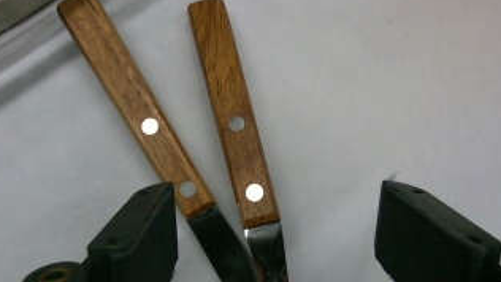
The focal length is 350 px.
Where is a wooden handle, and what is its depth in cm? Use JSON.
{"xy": [210, 19], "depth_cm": 13.9}
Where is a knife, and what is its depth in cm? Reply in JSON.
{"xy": [86, 18], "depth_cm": 13.1}
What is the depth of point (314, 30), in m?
0.16
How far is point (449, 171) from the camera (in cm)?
14.8
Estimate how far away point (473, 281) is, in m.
0.07
